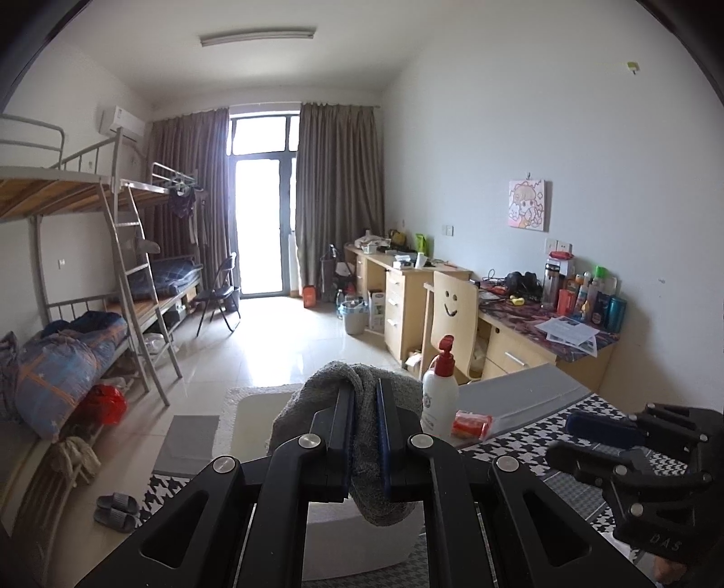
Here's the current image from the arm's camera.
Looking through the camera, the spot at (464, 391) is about 56 cm away.
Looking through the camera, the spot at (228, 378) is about 187 cm away.
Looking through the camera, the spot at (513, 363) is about 93 cm away.
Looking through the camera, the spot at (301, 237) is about 351 cm away.
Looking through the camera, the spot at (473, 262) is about 196 cm away.
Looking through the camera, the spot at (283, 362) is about 216 cm away.
